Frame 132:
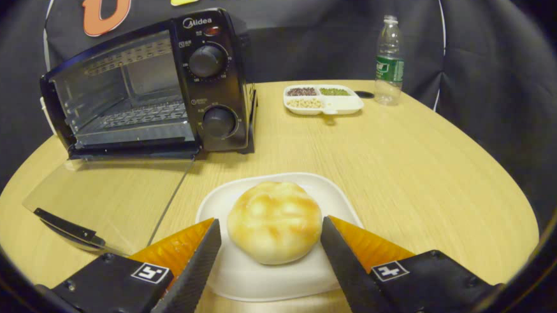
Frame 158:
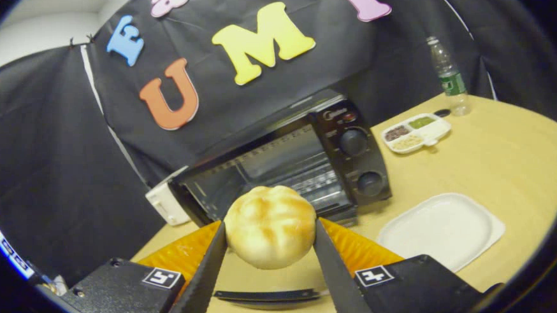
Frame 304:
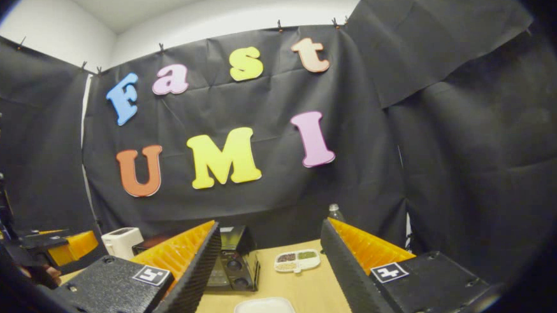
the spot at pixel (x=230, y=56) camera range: 1.108 m
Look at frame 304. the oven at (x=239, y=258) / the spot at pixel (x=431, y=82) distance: 0.994 m
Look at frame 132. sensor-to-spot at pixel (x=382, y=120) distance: 0.330 m
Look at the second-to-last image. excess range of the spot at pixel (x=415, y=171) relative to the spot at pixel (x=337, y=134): 0.057 m
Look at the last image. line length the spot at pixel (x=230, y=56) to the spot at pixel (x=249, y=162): 0.755 m
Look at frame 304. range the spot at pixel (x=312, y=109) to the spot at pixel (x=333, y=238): 0.998 m
